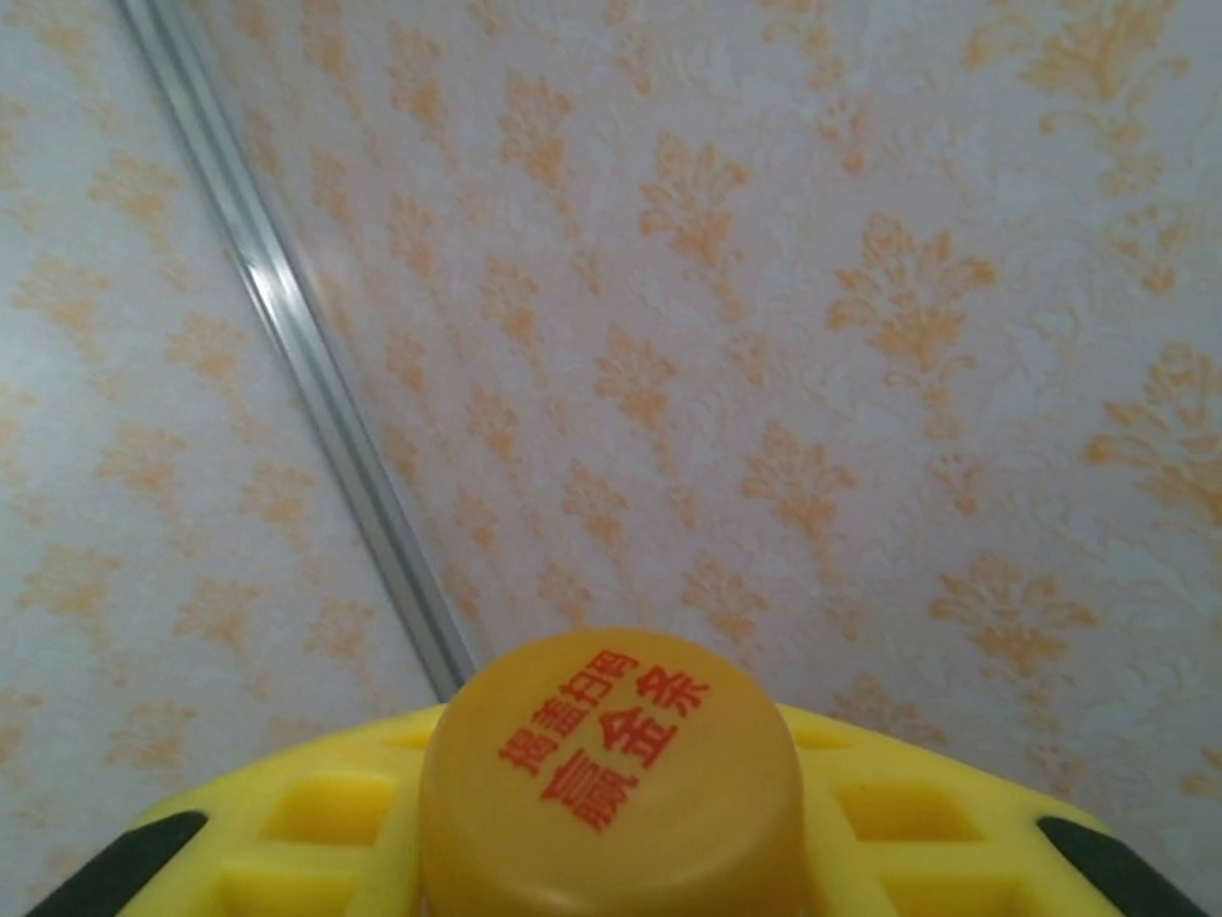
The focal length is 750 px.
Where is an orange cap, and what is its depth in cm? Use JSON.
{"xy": [613, 768], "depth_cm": 6.1}
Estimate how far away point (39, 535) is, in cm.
49.3
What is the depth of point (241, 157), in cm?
56.4
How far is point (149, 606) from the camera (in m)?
0.526
